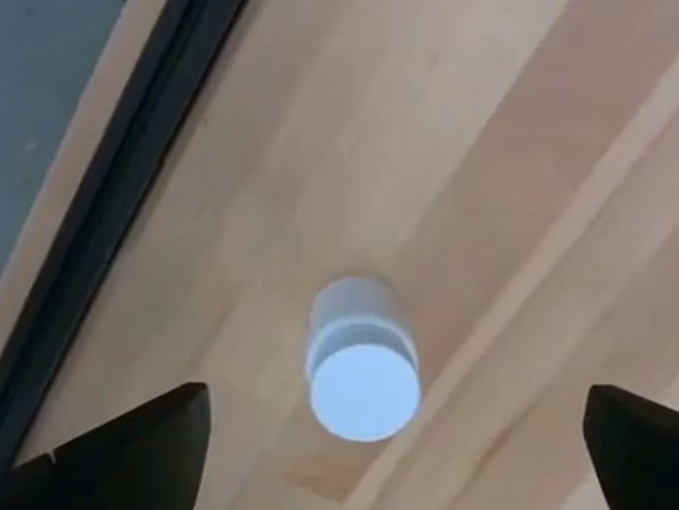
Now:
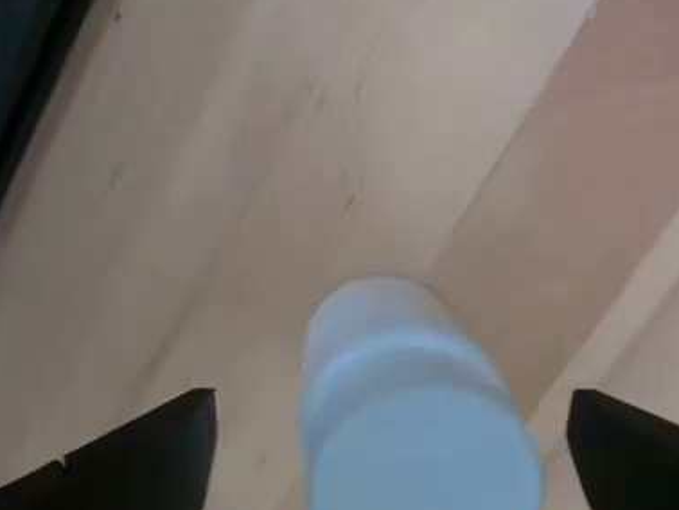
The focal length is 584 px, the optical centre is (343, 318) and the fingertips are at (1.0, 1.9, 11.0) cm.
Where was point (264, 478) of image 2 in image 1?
[284, 395]
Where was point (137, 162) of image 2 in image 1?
[213, 205]
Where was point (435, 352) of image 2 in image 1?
[375, 327]
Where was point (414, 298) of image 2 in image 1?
[374, 290]
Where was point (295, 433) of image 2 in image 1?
[303, 366]
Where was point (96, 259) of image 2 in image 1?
[185, 264]
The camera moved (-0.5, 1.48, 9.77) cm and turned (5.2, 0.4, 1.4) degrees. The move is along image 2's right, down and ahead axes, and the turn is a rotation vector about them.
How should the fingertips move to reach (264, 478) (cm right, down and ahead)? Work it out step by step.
Same point in image 1: (284, 395)
Lens distortion: small
Without the rotation = (284, 395) rotated by (-5.2, -0.4, -1.4) degrees = (281, 451)
Disparity in y = 451 − 478 = -27 px
Pixels from centre = 451 − 318 = 133 px
Depth = (focal length × move down − pixels from centre × move ahead) / disparity = (584 × 1.48 − 133 × 9.77) / (-27) = (864.32 − 1299.41) / (-27) = -435.09 / (-27) = 16.1 cm
Right of the camera = (x − centre x) × depth / focal length = (264 − 343) × 16.1 / 584 = -2.2 cm
Down from the camera = (y − centre y) × depth / focal length = (478 − 318) × 16.1 / 584 = 4.4 cm
From the fingertips = (right, down, depth) − fingertips = (-2.2, 4.4, 16.1) − (1.0, 1.9, 11.0) = (-3.2, 2.5, 5.1) cm
Between the fingers? no
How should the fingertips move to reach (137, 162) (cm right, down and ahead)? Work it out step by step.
Same point in image 1: (213, 205)
Lens distortion: small
Without the rotation = (213, 205) rotated by (-5.2, -0.4, -1.4) degrees = (208, 262)
Disparity in y = 262 − 162 = 100 px
Pixels from centre = 262 − 318 = -56 px
Depth = (focal length × move down − pixels from centre × move ahead) / disparity = (584 × 1.48 − (-56) × 9.77) / 100 = (864.32 − (-547.12)) / 100 = 1411.44 / 100 = 14.1 cm
Right of the camera = (x − centre x) × depth / focal length = (137 − 343) × 14.1 / 584 = -5.0 cm
Down from the camera = (y − centre y) × depth / focal length = (162 − 318) × 14.1 / 584 = -3.8 cm
From the fingertips = (right, down, depth) − fingertips = (-5.0, -3.8, 14.1) − (1.0, 1.9, 11.0) = (-6.0, -5.7, 3.1) cm
Between the fingers? no
